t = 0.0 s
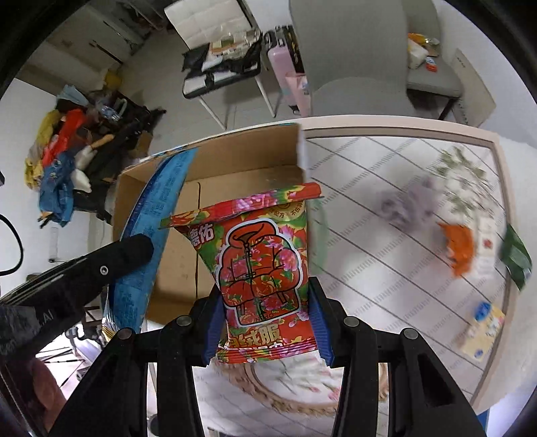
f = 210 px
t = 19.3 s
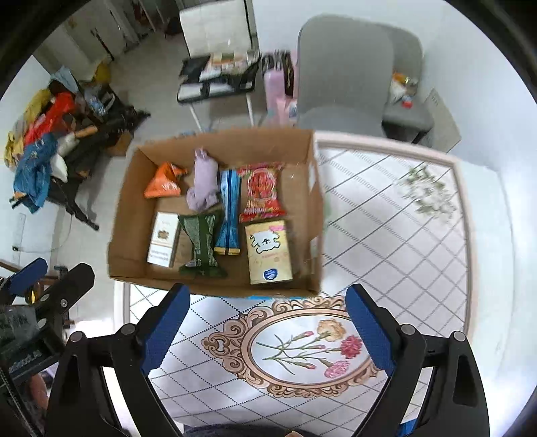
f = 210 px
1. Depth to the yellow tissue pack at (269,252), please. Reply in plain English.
Looks like 302 mm.
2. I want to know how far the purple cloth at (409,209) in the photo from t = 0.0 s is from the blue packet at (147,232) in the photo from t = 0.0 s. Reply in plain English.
The distance is about 324 mm.
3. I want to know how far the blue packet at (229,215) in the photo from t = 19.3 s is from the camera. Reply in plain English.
I'd say 350 mm.
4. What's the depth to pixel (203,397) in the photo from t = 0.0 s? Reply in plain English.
Pixel (203,397) in the photo from t = 0.0 s sits about 329 mm away.
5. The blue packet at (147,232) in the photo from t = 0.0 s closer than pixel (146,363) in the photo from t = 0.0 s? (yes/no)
No.
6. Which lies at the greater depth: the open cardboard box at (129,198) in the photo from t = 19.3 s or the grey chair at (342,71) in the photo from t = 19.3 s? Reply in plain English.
That's the grey chair.
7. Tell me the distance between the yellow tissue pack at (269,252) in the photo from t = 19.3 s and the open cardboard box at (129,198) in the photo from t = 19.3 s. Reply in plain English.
Straight line: 271 mm.
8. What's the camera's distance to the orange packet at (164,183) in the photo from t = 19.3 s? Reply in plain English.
Estimated at 351 mm.
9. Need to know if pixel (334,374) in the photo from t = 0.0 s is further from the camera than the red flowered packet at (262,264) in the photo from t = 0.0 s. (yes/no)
Yes.
